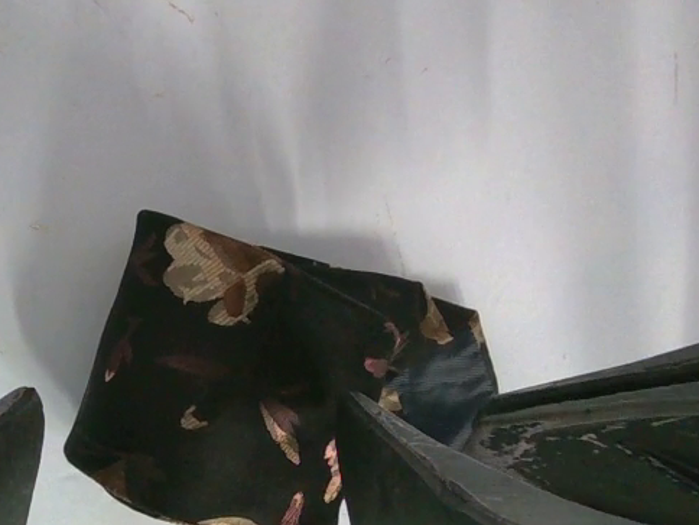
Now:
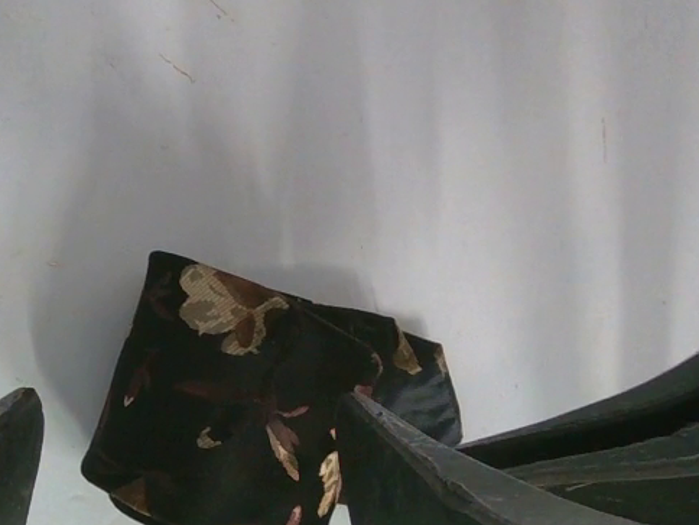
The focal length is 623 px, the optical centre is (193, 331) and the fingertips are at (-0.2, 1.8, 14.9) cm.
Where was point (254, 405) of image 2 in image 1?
[246, 382]
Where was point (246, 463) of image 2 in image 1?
[237, 446]
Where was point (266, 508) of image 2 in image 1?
[261, 495]
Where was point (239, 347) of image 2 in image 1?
[228, 317]
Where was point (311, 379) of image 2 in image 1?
[311, 352]
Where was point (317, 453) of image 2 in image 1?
[321, 434]
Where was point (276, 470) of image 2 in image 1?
[273, 453]
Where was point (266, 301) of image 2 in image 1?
[258, 264]
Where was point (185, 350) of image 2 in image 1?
[169, 320]
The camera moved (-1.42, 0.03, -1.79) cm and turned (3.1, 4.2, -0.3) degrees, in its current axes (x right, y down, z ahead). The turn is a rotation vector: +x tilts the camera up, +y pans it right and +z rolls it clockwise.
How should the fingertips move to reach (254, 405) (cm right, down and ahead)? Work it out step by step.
In image 1: (246, 382)
Lens distortion: small
With the camera's turn undone = (246, 382) rotated by (-3.1, -4.2, 0.3) degrees = (200, 416)
Disparity in x = 200 - 254 = -54 px
Pixels from centre = 200 - 193 = 7 px
Depth = (focal length · move right - pixels from centre · move ahead) / disparity = (623 · (-1.42) - 7 · (-1.79)) / (-54) = (-884.66 - (-12.53)) / (-54) = -872.13 / (-54) = 16.2 cm
Right of the camera = (x - centre x) · depth / focal length = (254 - 193) · 16.2 / 623 = 1.6 cm
Down from the camera = (y - centre y) · depth / focal length = (405 - 331) · 16.2 / 623 = 1.9 cm
Offset = (right, down, depth) - fingertips = (1.6, 1.9, 16.2) - (-0.2, 1.8, 14.9) = (1.8, 0.1, 1.3) cm
Between the fingers? maybe
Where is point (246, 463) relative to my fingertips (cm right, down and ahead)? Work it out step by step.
In image 1: (237, 446)
Lens distortion: small
With the camera's turn undone = (237, 446) rotated by (-3.1, -4.2, 0.3) degrees = (191, 481)
Disparity in x = 191 - 246 = -55 px
Pixels from centre = 191 - 193 = -2 px
Depth = (focal length · move right - pixels from centre · move ahead) / disparity = (623 · (-1.42) - (-2) · (-1.79)) / (-55) = (-884.66 - 3.58) / (-55) = -888.24 / (-55) = 16.1 cm
Right of the camera = (x - centre x) · depth / focal length = (246 - 193) · 16.1 / 623 = 1.4 cm
Down from the camera = (y - centre y) · depth / focal length = (463 - 331) · 16.1 / 623 = 3.4 cm
Offset = (right, down, depth) - fingertips = (1.4, 3.4, 16.1) - (-0.2, 1.8, 14.9) = (1.6, 1.6, 1.2) cm
Between the fingers? no
